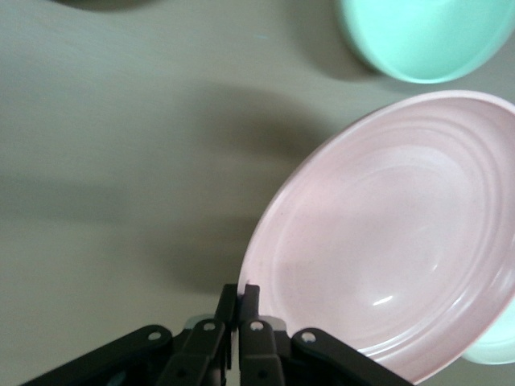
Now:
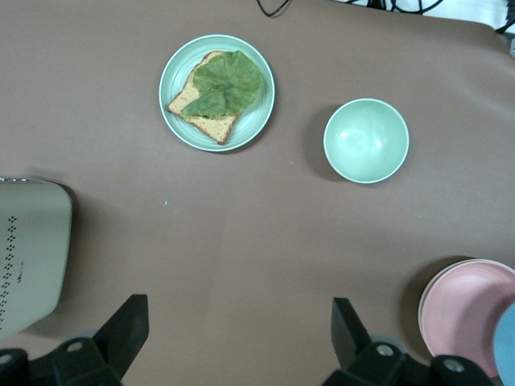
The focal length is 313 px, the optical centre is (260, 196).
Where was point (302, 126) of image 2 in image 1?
out of view
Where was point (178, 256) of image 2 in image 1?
[34, 241]
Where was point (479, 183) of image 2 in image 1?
out of view
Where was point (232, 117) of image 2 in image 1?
out of view
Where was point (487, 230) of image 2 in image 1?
out of view
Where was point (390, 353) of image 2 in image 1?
on the gripper
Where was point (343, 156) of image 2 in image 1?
[370, 23]
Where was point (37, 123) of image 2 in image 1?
out of view
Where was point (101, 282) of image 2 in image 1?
out of view
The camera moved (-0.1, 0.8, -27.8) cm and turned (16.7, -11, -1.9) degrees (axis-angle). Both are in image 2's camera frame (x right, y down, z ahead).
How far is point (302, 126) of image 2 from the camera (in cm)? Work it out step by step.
Same point in image 1: out of view, so can't triangulate
Depth by eye ≈ 54.9 cm
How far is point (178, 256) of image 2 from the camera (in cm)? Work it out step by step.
Same point in image 1: (34, 241)
Lens distortion: small
Corrected for the turn = (34, 241) rotated by (-16.7, 11, 1.9) degrees = (99, 323)
Shift in x = 99 − 178 = -79 px
Pixels from centre = 99 − 260 = -161 px
Depth = (focal length × move right − pixels from centre × move ahead) / shift = (313 × (-0.1) − (-161) × (-27.8)) / (-79) = (-31.3 − 4475.8) / (-79) = -4507.1 / (-79) = 57.1 cm
